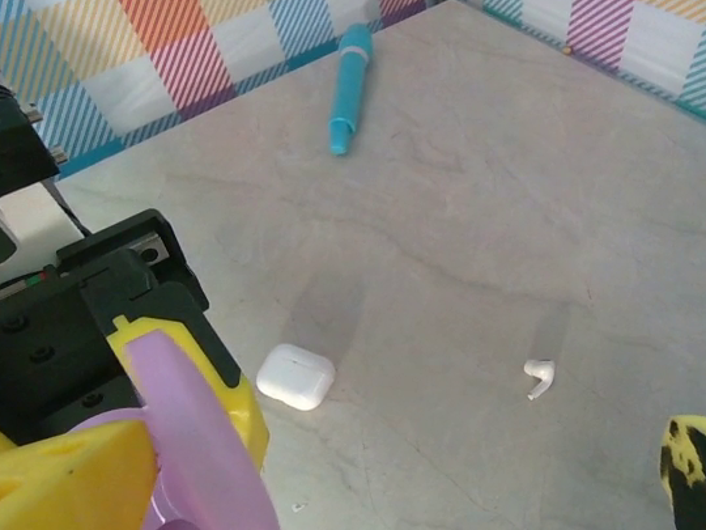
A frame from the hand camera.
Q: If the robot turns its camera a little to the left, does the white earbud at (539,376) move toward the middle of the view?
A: no
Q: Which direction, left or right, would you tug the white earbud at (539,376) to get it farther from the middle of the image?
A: right
